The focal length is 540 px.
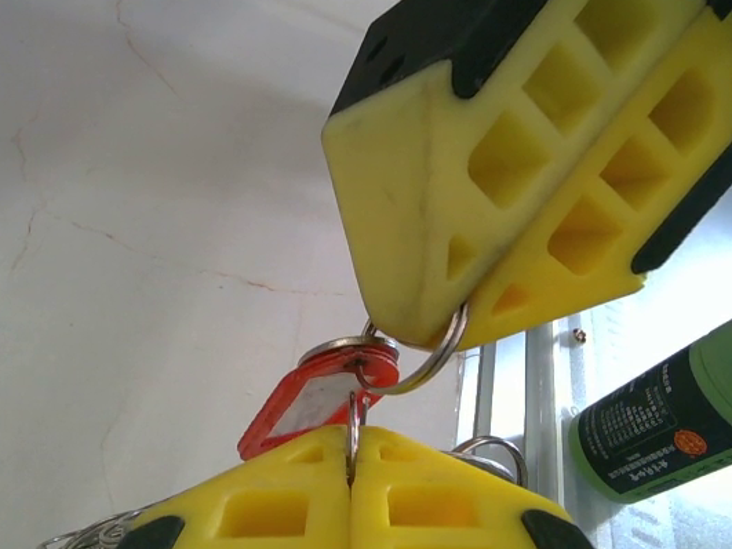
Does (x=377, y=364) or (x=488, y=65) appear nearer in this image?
(x=488, y=65)

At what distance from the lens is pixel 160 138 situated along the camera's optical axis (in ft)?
1.01

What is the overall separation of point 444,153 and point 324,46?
415mm

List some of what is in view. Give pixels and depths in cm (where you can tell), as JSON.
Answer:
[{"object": "green bottle", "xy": [681, 407], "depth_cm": 23.4}, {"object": "keyring", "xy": [443, 355]}, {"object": "red key", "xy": [309, 410], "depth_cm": 10.7}]

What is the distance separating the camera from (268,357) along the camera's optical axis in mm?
253

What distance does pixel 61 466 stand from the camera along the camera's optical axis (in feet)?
0.63

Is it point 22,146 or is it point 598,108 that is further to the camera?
point 22,146

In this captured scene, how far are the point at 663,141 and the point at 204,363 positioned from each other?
20.5 cm

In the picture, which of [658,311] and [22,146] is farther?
[658,311]

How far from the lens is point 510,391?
30.2 centimetres

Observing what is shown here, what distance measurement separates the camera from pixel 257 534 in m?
0.07

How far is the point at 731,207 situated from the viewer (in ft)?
1.89

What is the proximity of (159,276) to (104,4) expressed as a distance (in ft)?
0.76

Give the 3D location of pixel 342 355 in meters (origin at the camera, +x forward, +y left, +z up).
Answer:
(0.098, 0.004, -0.014)

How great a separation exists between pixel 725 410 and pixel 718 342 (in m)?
0.03

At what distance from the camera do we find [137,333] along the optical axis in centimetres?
23.4

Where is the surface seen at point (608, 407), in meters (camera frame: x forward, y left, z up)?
(0.271, -0.119, -0.065)

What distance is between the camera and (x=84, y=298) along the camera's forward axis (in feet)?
0.77
